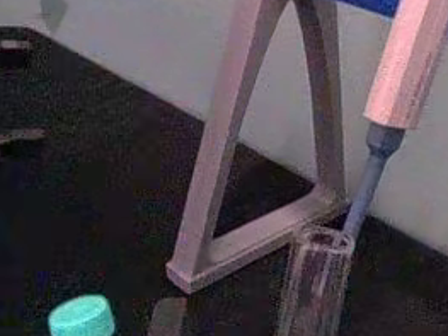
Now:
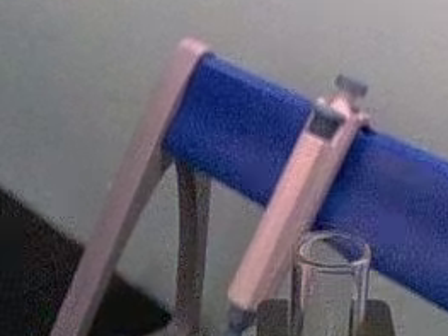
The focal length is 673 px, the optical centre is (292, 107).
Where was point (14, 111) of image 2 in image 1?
[135, 4]
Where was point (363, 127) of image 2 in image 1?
out of view
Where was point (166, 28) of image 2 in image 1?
out of view
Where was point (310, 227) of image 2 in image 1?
out of view
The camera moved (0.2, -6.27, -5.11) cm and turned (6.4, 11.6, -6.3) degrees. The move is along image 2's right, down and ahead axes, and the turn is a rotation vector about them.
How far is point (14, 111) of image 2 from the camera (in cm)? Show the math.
Match in image 1: (135, 4)
Lens distortion: small
Without the rotation = (135, 4) rotated by (-6.4, -11.6, 6.3) degrees = (-6, 50)
Parallax in y = 50 - 111 = -61 px
Pixels from centre = 50 - 107 = -57 px
Depth = (focal length * move down - pixels from centre * move ahead) / parallax = (673 * (-6.27) - (-57) * (-5.11)) / (-61) = (-4219.71 - 291.27) / (-61) = -4510.98 / (-61) = 74.0 cm
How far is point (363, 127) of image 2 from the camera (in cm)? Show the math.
Match in image 1: out of view, so can't triangulate
Depth ≈ 38.1 cm
